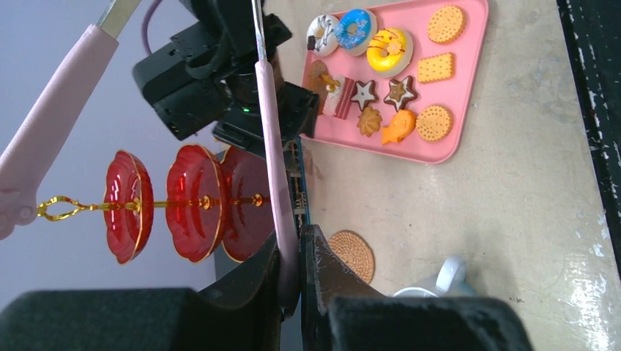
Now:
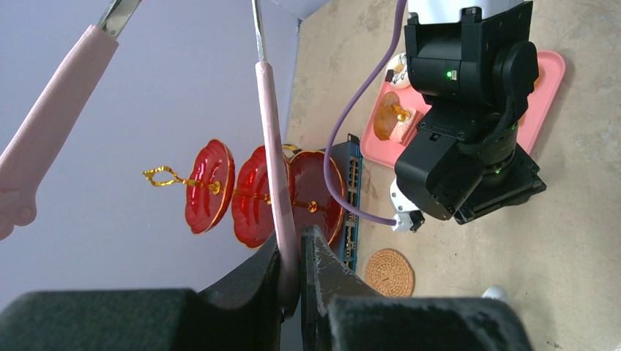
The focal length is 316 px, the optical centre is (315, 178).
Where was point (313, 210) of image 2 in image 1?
[258, 204]
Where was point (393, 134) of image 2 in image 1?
[326, 108]
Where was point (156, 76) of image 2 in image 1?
[42, 84]
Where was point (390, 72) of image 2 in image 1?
[311, 38]
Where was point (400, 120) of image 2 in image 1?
[329, 91]
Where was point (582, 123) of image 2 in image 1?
[513, 66]
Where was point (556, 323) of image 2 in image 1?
[516, 278]
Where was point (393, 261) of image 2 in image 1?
[350, 243]
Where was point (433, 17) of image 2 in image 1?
out of view
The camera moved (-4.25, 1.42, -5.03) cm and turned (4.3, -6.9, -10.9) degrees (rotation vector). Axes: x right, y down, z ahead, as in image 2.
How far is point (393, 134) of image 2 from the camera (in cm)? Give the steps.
In image 1: (326, 108)
Lens distortion: small
With the camera's turn undone = (326, 108) rotated by (-4.3, 6.9, 10.9) degrees = (375, 139)
Disparity in x = 375 − 393 = -18 px
Pixels from centre = 375 − 315 = 60 px
Depth = (focal length × move right − pixels from centre × move ahead) / disparity = (316 × (-4.25) − 60 × (-5.03)) / (-18) = (-1343 − (-301.8)) / (-18) = -1041.2 / (-18) = 57.8 cm
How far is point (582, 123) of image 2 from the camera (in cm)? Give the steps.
In image 1: (513, 66)
Lens distortion: small
With the camera's turn undone = (513, 66) rotated by (-4.3, 6.9, 10.9) degrees = (583, 129)
Disparity in y = 129 − 123 = 6 px, too small to triangulate
Depth by eye ≈ 38.6 cm
